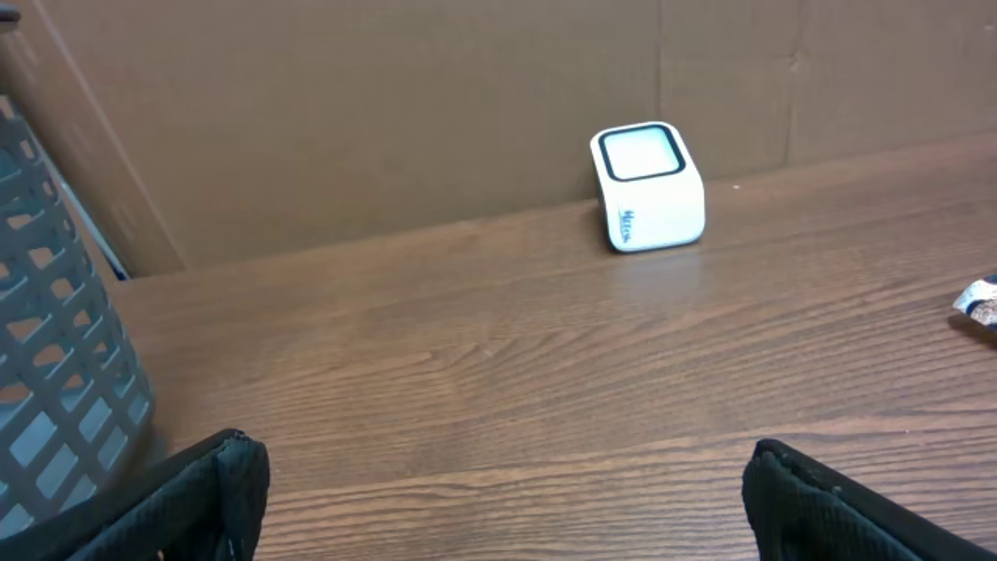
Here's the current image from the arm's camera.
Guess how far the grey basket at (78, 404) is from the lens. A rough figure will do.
28 cm
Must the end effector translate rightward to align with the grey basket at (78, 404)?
No
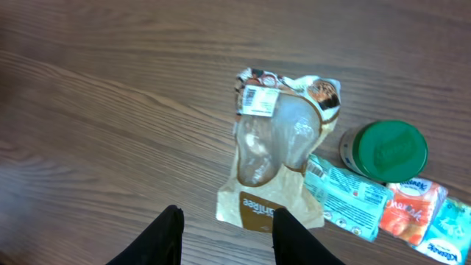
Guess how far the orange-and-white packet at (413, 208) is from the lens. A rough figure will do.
28 cm
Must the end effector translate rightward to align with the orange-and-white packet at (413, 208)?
Yes
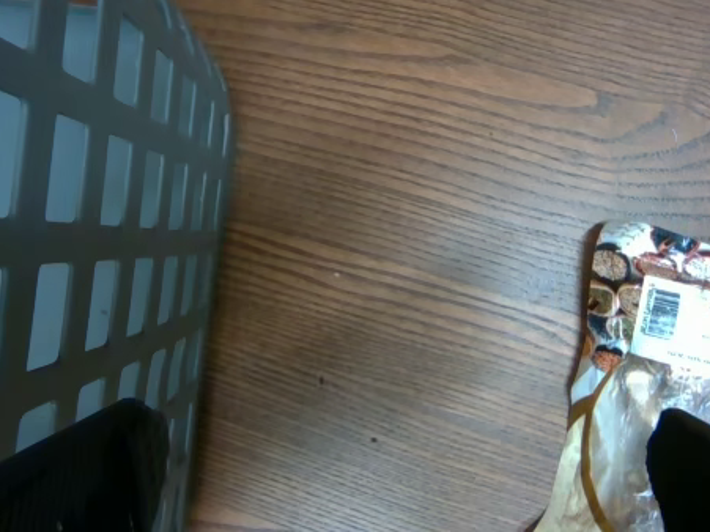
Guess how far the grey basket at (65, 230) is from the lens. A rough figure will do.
13 cm
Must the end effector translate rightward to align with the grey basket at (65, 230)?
No
